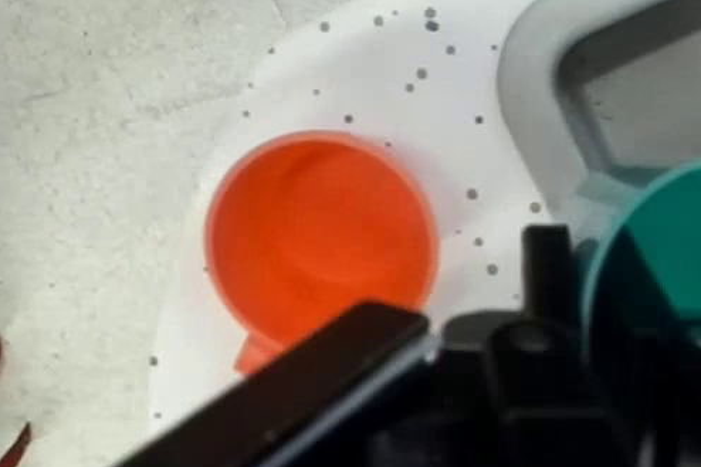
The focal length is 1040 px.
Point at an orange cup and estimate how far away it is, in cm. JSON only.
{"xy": [322, 234], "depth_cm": 28.8}
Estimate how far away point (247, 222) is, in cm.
27.0
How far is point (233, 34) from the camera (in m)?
0.823
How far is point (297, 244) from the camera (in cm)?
28.7
